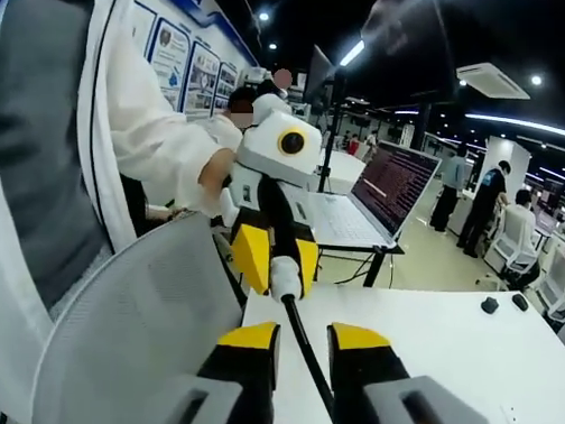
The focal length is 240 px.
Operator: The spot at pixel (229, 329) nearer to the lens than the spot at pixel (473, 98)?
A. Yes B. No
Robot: A.
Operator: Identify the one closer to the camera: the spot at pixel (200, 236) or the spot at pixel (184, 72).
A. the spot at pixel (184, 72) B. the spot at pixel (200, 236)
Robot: B.
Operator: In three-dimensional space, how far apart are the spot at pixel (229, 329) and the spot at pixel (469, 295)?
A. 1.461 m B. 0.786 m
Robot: B.
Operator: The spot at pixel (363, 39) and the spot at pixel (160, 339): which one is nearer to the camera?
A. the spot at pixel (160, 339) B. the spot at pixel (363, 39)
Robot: A.
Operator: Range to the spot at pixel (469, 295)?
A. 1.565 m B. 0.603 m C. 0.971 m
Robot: B.
